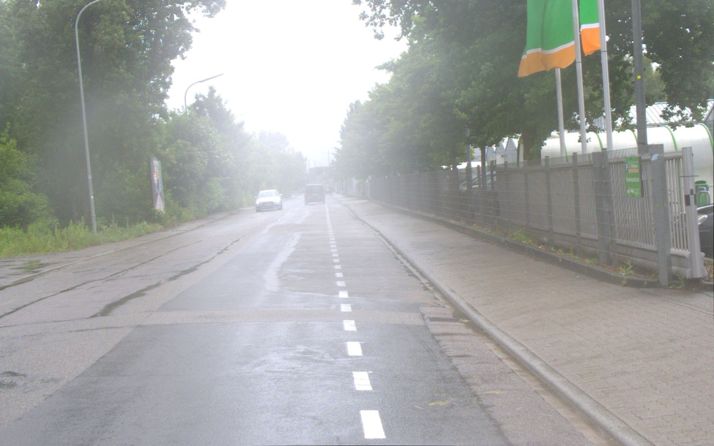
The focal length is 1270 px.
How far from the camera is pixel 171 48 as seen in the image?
62364 millimetres

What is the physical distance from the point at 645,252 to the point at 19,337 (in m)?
7.87

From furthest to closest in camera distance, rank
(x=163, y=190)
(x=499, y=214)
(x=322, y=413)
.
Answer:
(x=163, y=190)
(x=499, y=214)
(x=322, y=413)

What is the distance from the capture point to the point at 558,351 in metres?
11.8

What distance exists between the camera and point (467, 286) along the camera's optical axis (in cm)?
1961

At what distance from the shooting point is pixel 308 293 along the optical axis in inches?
728

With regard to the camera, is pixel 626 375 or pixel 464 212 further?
pixel 464 212

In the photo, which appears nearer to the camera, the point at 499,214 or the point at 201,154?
the point at 499,214

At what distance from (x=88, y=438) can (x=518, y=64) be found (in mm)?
20791

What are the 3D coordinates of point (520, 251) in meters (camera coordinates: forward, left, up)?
(26.04, -3.38, -0.66)

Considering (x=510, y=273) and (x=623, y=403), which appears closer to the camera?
(x=623, y=403)

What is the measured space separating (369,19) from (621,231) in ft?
39.2

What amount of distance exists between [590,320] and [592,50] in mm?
9098

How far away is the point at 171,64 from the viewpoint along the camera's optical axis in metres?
62.2

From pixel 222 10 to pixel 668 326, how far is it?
2178 inches

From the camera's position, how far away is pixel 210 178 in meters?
77.9

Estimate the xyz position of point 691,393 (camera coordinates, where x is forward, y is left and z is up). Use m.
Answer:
(9.08, -2.41, -1.24)

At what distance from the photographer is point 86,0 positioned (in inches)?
2284

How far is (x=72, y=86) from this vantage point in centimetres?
5899

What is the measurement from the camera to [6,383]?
1059cm

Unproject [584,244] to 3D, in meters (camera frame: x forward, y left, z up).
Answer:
(20.52, -3.71, -0.42)

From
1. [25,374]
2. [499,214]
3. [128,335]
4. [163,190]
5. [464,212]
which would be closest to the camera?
[25,374]

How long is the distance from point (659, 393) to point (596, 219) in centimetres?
1178
